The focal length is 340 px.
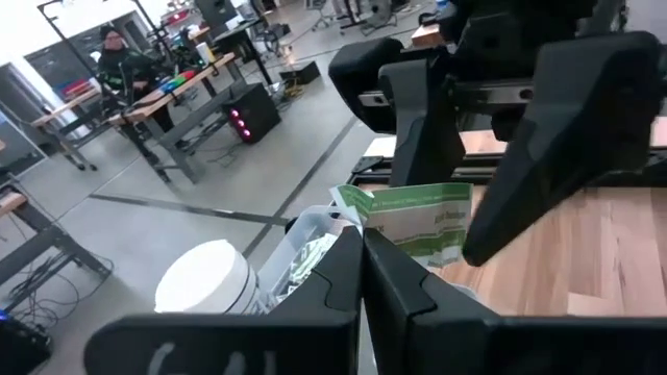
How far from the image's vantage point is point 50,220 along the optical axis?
2390mm

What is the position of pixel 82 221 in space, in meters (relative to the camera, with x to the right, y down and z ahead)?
(-2.809, 0.346, 3.712)

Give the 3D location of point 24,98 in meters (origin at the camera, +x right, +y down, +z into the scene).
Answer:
(-4.257, -1.257, 4.570)

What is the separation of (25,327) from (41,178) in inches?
164.68

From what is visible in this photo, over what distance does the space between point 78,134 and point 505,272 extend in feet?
21.046

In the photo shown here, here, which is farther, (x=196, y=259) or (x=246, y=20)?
(x=246, y=20)

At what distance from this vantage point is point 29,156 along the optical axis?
4773mm

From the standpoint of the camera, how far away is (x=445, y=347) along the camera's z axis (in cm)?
4.8

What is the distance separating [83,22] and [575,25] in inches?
194.03

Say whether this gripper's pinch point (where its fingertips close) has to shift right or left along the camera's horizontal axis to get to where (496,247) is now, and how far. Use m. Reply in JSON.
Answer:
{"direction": "right", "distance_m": 0.041}

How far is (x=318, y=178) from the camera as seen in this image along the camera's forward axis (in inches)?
99.61

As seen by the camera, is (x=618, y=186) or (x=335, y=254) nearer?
(x=335, y=254)

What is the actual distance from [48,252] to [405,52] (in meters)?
3.410

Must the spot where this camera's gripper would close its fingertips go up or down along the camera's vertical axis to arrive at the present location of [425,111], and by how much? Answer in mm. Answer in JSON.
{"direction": "up", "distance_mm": 52}

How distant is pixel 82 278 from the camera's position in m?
2.668

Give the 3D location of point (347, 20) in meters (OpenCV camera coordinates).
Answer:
(0.197, -2.814, 5.560)

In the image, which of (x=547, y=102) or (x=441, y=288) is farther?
(x=547, y=102)

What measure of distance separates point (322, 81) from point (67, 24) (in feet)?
9.367

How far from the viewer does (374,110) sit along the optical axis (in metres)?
0.206

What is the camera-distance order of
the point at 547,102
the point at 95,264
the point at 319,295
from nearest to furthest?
1. the point at 319,295
2. the point at 547,102
3. the point at 95,264

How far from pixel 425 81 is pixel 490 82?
33 mm

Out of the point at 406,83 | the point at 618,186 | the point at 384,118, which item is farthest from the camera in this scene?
the point at 618,186

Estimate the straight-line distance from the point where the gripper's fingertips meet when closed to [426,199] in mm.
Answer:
27

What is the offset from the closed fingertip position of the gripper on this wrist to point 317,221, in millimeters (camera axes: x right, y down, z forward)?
(-45, 40, 534)

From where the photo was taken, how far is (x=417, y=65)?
145 mm

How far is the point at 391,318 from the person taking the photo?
0.234 ft

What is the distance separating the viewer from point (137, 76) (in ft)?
10.632
